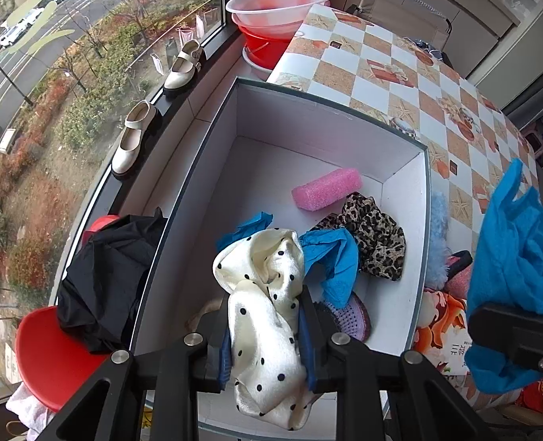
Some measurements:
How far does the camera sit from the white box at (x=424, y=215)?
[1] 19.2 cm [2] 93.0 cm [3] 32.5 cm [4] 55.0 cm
1

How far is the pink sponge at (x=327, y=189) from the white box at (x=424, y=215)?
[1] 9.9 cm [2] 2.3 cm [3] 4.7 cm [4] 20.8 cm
1

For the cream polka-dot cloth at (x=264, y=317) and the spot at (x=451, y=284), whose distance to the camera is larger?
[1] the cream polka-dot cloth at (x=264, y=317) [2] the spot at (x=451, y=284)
2

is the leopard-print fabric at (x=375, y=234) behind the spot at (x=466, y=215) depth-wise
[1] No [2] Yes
1

